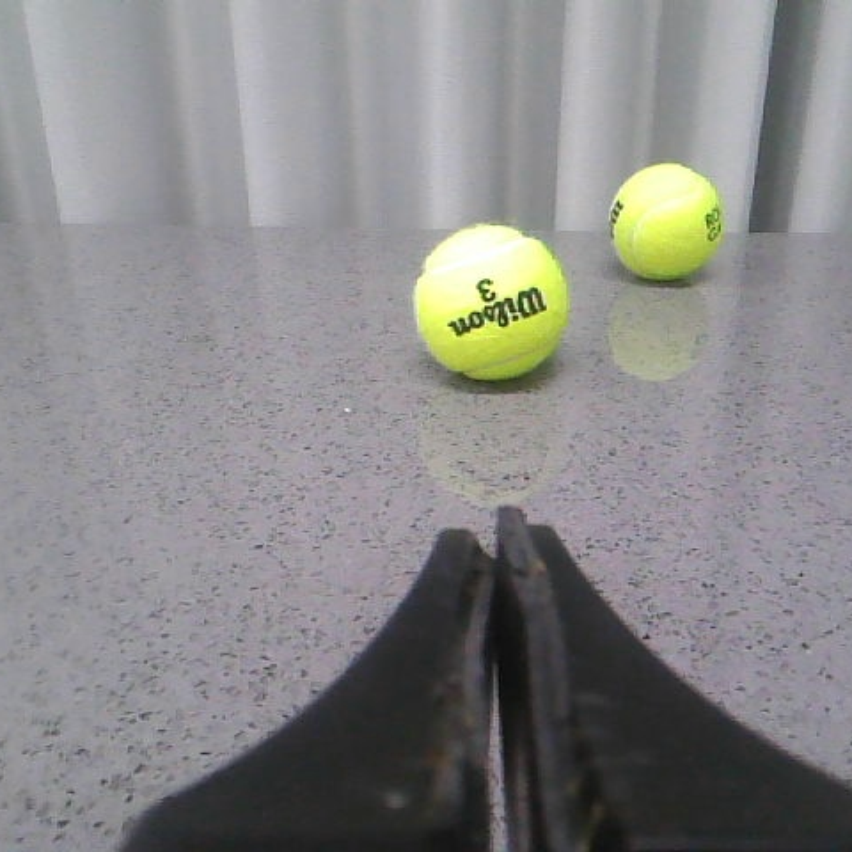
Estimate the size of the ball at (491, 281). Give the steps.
Actual size ≈ 6.7 cm
Edges: (491, 224), (491, 378)
Apparent size = 378 − 224 = 154 px
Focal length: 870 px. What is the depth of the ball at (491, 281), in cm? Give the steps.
Distance = focal length × actual size ÷ apparent size = 870 × 6.7 ÷ 154 = 37.9 cm
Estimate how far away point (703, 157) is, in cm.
64.1
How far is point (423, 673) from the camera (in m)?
0.079
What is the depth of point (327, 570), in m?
0.263
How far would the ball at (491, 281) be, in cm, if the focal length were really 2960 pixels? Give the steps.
Distance = focal length × actual size ÷ apparent size = 2960 × 6.7 ÷ 154 = 128.8 cm
